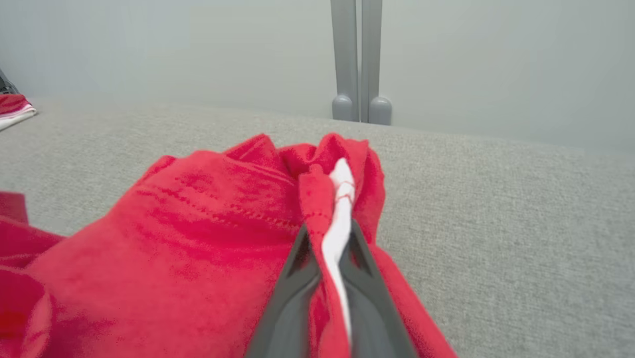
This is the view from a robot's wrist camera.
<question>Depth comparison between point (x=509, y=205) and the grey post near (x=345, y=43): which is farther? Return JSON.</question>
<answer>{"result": "grey post near (x=345, y=43)"}</answer>
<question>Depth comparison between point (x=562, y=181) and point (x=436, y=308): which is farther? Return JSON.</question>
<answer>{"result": "point (x=562, y=181)"}</answer>
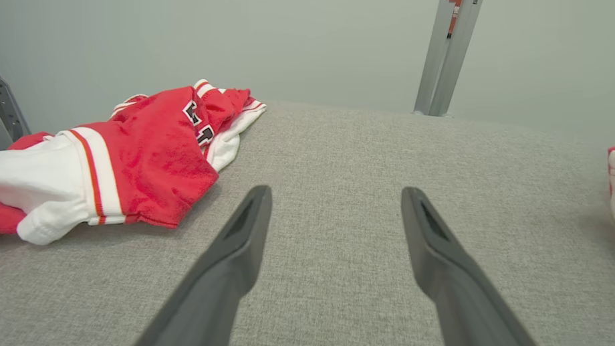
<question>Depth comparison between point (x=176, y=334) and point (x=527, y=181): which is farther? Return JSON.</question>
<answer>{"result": "point (x=527, y=181)"}</answer>
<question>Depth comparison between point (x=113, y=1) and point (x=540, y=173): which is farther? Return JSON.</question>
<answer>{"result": "point (x=113, y=1)"}</answer>
